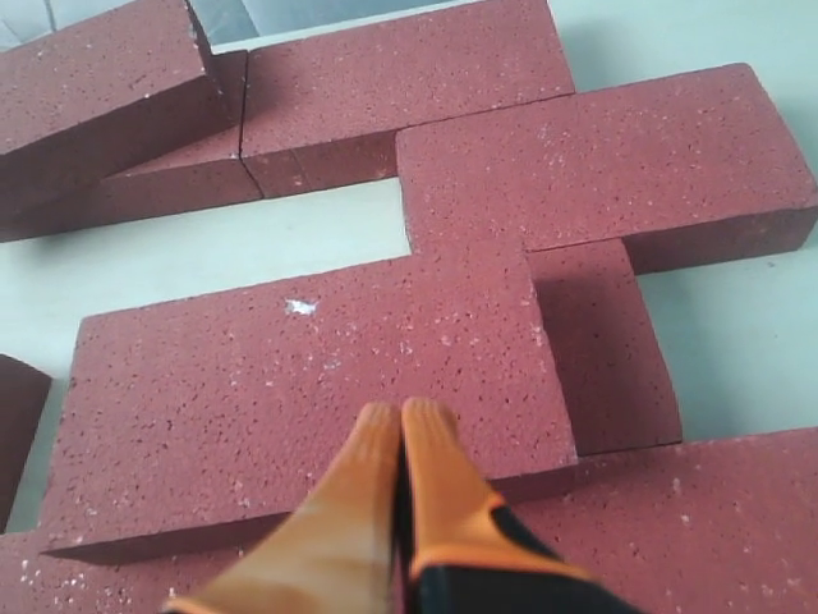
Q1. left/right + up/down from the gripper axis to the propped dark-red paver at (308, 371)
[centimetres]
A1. To line the gripper up with the propped dark-red paver at (308, 371) in its own frame, it should move 4.4 cm to the left and 7.2 cm down.

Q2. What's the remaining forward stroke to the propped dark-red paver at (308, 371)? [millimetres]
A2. Only counting the approach direction, the propped dark-red paver at (308, 371) is forward of the fingertip plane by 163 mm.

